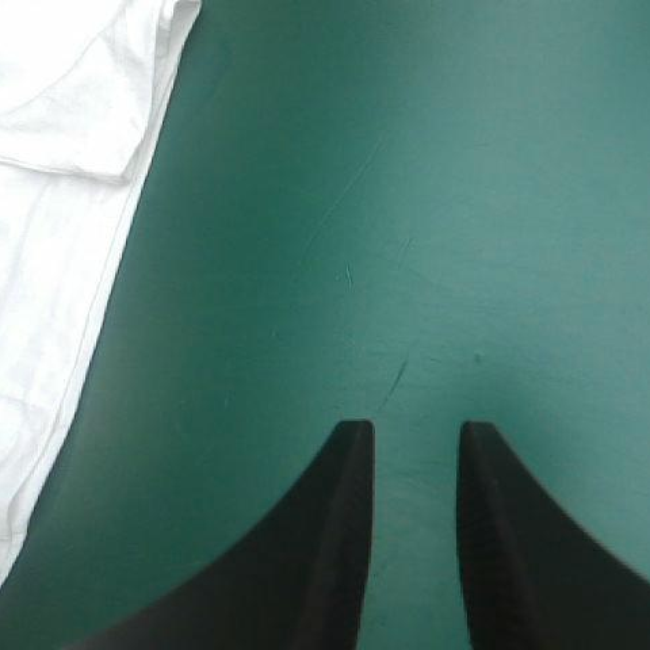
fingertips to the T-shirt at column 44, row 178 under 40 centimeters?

Yes.

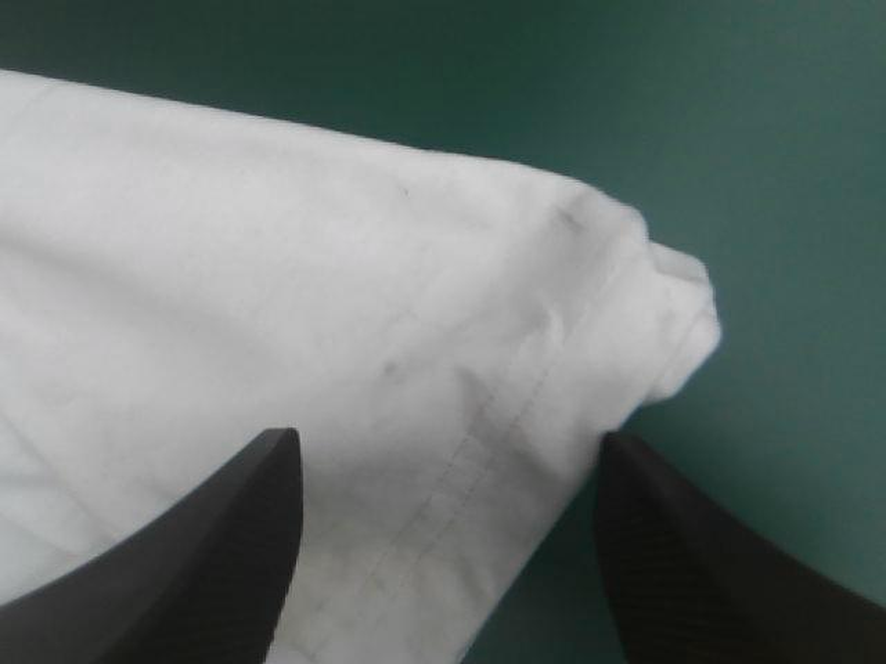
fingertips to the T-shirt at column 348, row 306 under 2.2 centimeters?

No.

